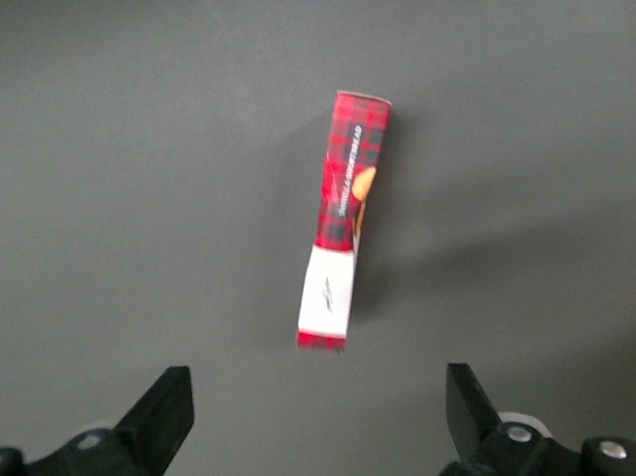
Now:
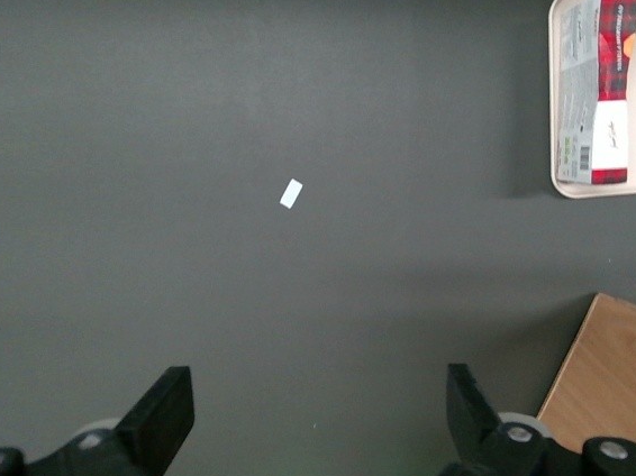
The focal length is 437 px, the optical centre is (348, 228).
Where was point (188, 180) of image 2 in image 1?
[199, 233]
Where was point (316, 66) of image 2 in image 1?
[319, 31]
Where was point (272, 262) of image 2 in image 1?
hidden
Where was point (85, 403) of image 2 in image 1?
out of view
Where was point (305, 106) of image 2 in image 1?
[320, 89]
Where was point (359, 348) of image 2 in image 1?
[478, 376]
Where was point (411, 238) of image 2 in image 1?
[510, 220]
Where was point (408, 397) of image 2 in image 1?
[556, 417]
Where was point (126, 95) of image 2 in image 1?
[86, 150]
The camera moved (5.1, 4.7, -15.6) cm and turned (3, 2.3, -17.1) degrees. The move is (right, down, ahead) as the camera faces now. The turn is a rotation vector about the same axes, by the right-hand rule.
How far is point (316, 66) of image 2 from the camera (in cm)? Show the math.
Same point in image 1: (319, 31)
Lens distortion: small
With the camera's turn undone = (319, 31) rotated by (-3, -2.3, 17.1) degrees = (357, 55)
Shift in x = 357 - 316 = 41 px
Pixels from centre = 357 - 348 = 9 px
Depth = (focal length * move right - pixels from centre * move ahead) / shift = (437 * 5.1 - 9 * (-15.6)) / 41 = (2228.7 - (-140.4)) / 41 = 2369.1 / 41 = 57.8 cm
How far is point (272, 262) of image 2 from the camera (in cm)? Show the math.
Same point in image 1: hidden, so can't triangulate
Depth by eye ~ 61.6 cm
